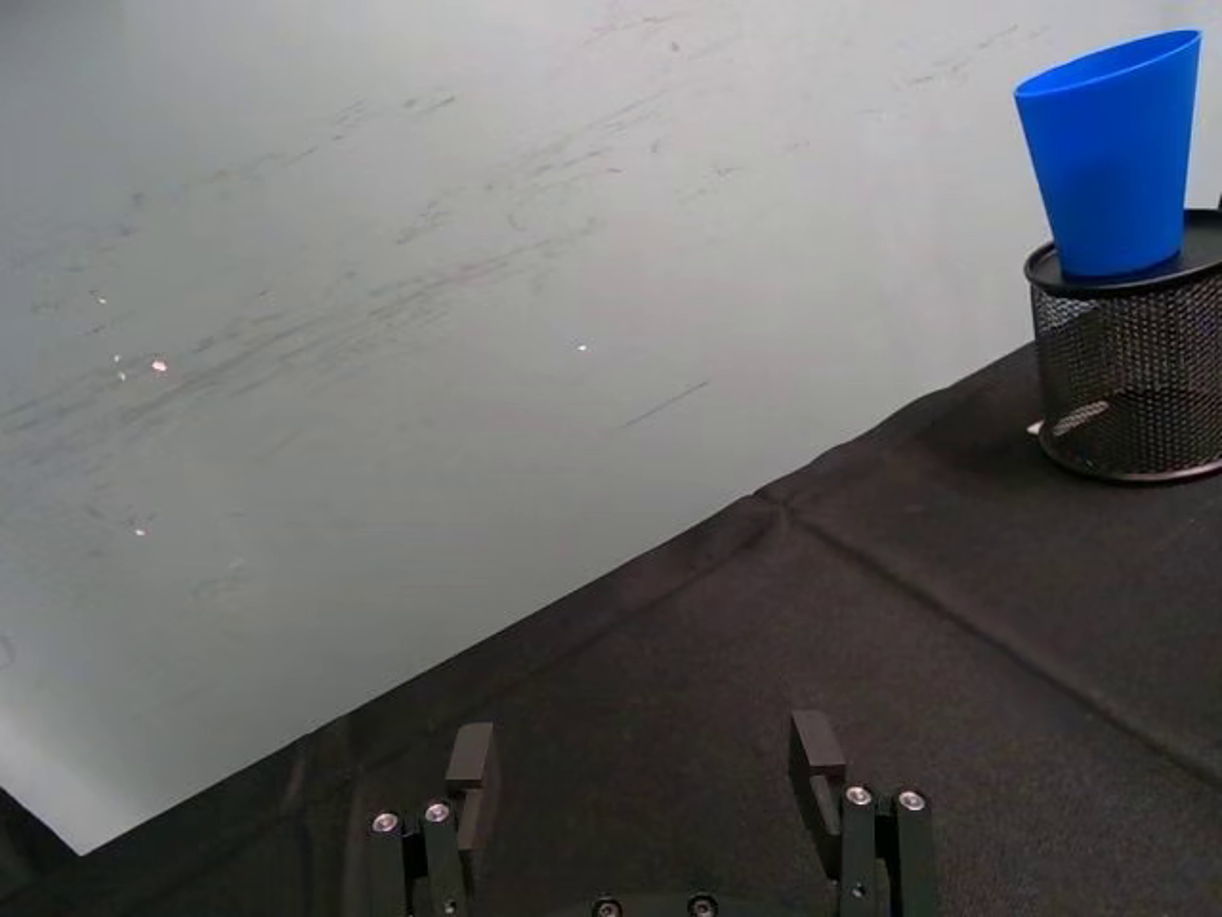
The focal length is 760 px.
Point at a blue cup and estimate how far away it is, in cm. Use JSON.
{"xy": [1104, 115], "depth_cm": 28.2}
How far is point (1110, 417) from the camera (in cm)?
33.3
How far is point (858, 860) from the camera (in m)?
0.130
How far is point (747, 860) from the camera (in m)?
0.250
